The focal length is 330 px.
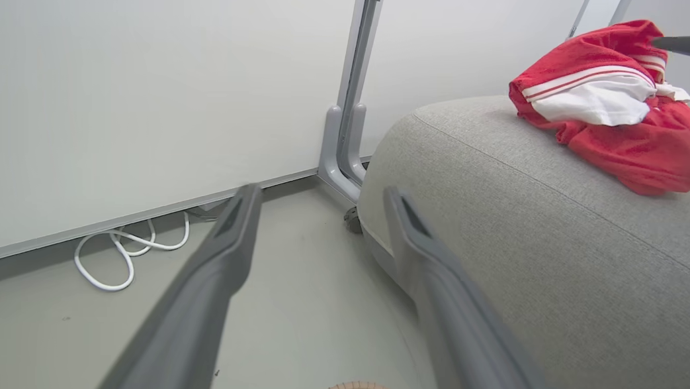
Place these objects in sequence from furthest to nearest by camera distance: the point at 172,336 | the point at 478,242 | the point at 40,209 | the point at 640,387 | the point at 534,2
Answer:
the point at 534,2
the point at 40,209
the point at 478,242
the point at 640,387
the point at 172,336

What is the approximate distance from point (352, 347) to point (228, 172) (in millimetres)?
400

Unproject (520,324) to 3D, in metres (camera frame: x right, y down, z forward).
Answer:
(0.204, 0.150, 0.390)

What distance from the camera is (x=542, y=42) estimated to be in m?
1.185

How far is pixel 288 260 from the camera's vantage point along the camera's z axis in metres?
0.654

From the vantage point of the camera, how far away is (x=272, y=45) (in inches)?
21.99

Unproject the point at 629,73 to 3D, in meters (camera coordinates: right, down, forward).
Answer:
(0.337, -0.142, 0.372)

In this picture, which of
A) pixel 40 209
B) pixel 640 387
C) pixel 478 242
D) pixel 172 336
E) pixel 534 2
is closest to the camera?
pixel 172 336

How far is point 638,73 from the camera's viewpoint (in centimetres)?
37.1

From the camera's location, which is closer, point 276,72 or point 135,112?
point 135,112

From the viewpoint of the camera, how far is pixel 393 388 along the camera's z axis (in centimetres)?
49.1

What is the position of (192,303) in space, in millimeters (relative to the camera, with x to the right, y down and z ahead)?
(-31, 22, 66)

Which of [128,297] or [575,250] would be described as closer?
[575,250]

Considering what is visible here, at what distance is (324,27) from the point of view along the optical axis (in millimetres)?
605

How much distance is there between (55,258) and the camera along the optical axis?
0.556m

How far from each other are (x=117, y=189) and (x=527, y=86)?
66.0 cm

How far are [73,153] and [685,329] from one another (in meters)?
0.739

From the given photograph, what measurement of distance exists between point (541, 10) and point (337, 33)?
851mm

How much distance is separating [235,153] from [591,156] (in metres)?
0.570

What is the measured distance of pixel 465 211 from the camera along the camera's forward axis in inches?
16.59

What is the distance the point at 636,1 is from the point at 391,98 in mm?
1029

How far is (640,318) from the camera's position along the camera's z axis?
0.980 feet

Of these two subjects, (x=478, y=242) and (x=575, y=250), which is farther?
(x=478, y=242)
